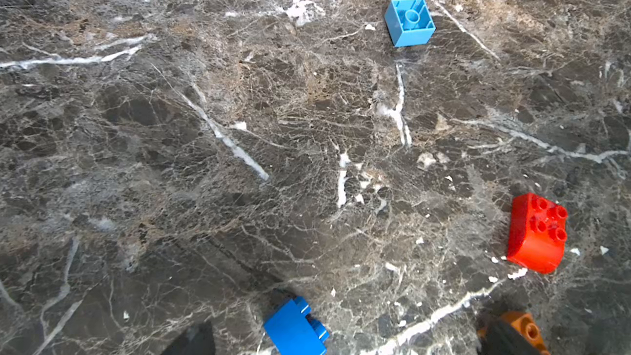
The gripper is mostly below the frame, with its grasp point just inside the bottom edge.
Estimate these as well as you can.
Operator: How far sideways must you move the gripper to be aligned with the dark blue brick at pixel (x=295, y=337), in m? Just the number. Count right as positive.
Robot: -0.025
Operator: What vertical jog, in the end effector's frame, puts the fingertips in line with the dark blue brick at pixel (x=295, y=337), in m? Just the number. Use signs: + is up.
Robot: -0.073
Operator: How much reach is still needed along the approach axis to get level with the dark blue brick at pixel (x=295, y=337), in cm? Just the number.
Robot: 5.1
